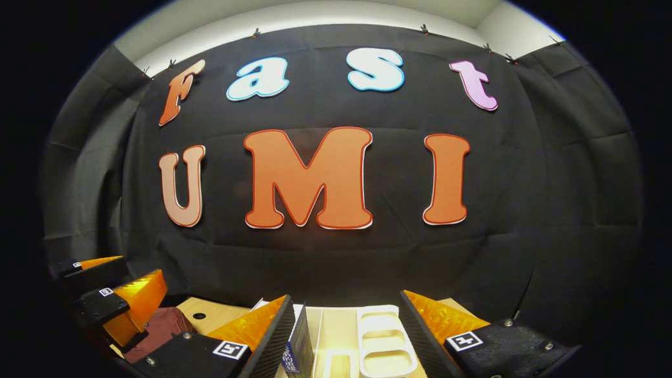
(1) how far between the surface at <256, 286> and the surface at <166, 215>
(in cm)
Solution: 46.2 cm.
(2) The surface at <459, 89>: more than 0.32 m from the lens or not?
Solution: Yep.
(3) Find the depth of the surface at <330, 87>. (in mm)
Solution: 567 mm.
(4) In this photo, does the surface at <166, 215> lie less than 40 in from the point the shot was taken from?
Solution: Yep.
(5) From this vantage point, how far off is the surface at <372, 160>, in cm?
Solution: 53.2 cm.
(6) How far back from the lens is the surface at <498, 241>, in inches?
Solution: 21.3 in.
